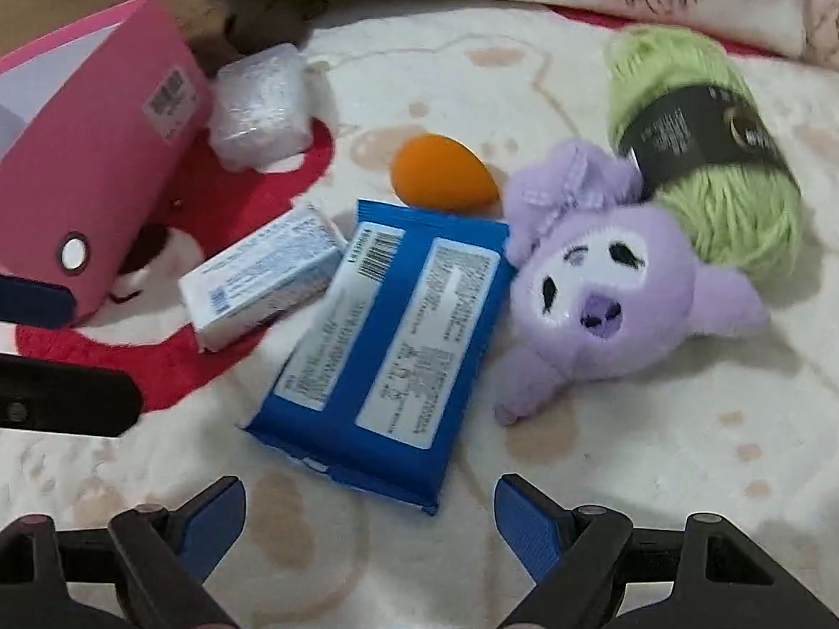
If the arm must approach the purple plush from the side without crossing over the white boxed bar in the image, should it come from the left or right?
a: right
b: left
a
With pixel x increasing to the right, is the pink box at <43, 158>'s x-coordinate minus the image centre's x positive or negative?
a: positive
b: negative
b
If detections are sorted by top-left-origin y in descending order, which comes first, the orange sponge or the blue wipes pack?
a: the orange sponge
b: the blue wipes pack
b
Setting something down next to the purple plush but not between the orange sponge and the purple plush, which side of the purple plush should it go, left or right?
a: right
b: left
a
Treating the image as a 2D array with row 0 at the bottom, is the white boxed bar in a lower-numbered row than the orange sponge?
a: yes
b: no
a
If only the right half of the picture were kept, would the white boxed bar be cropped out?
a: yes
b: no
a
